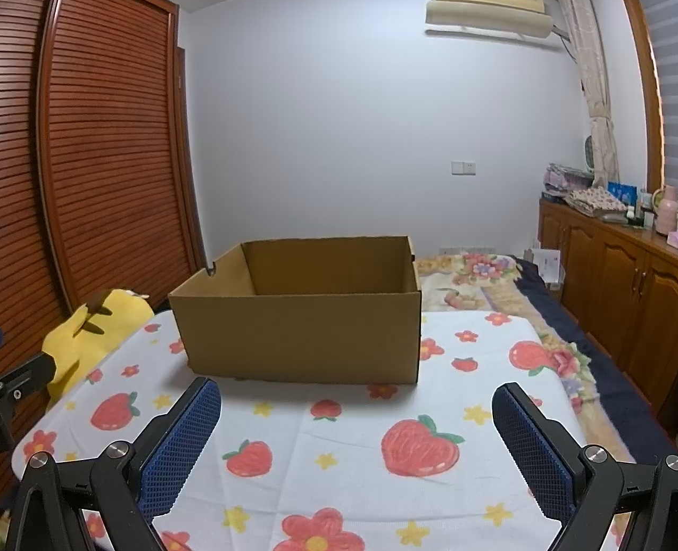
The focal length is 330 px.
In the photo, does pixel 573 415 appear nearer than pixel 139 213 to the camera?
Yes

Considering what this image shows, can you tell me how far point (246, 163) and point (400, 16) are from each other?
1522 millimetres

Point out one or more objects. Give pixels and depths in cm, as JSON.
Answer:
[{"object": "open brown cardboard box", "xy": [302, 334], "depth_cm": 36.0}, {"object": "yellow plush toy", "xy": [94, 328], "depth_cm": 68.3}, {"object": "floral quilt", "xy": [482, 280], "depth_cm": 129.9}]

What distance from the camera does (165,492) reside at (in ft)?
0.207

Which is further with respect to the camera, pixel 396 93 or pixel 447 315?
pixel 396 93

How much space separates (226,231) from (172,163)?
1.202 meters

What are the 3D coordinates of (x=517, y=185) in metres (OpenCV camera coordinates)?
(1.249, -0.648, 2.006)

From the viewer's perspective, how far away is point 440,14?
1.522m

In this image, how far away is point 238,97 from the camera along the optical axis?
2.034 meters

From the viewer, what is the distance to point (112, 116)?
83.3 cm

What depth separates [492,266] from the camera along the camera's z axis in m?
1.385

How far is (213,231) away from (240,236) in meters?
0.241

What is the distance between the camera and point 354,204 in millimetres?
2228

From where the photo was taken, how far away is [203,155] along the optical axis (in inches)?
87.40

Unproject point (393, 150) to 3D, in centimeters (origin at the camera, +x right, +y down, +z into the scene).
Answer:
(35.2, -83.7, 205.8)

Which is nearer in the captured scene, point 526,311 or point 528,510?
point 528,510

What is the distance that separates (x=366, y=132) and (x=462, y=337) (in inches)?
74.77

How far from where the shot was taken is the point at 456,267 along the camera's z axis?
140.8cm
